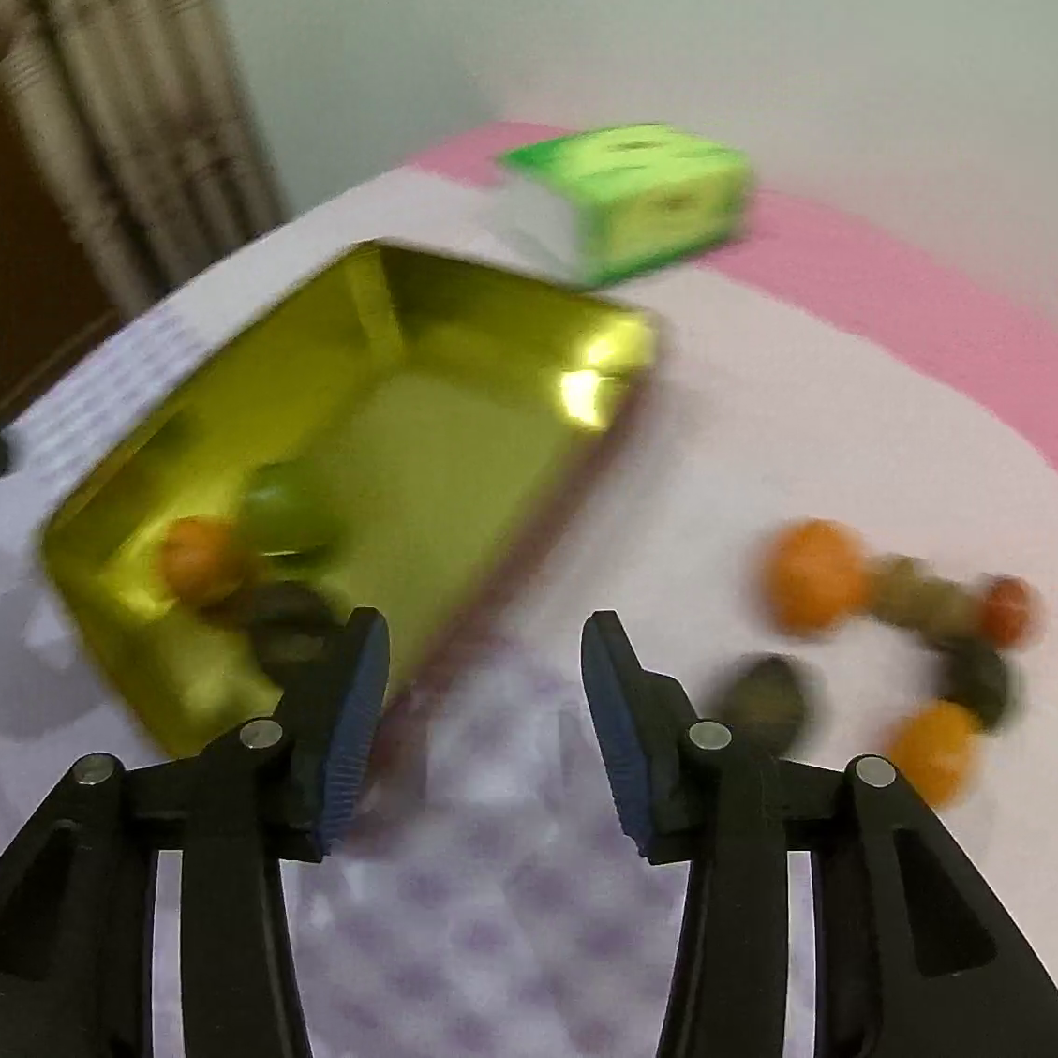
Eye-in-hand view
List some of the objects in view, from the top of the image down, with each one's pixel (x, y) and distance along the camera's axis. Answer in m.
- green box: [609, 205], 0.278 m
- gold rectangular tray: [438, 403], 0.275 m
- orange fruit: [201, 560], 0.205 m
- orange fruit: [816, 575], 0.168 m

